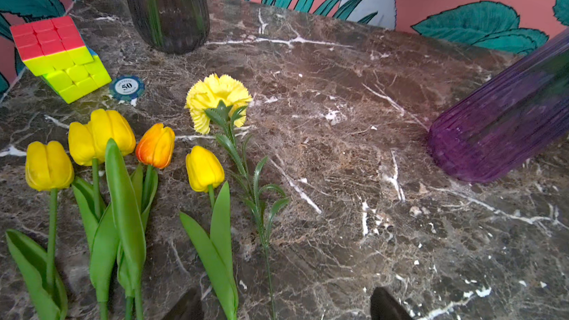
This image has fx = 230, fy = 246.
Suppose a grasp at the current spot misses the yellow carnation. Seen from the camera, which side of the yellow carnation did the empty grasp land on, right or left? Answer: right
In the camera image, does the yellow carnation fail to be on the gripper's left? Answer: no
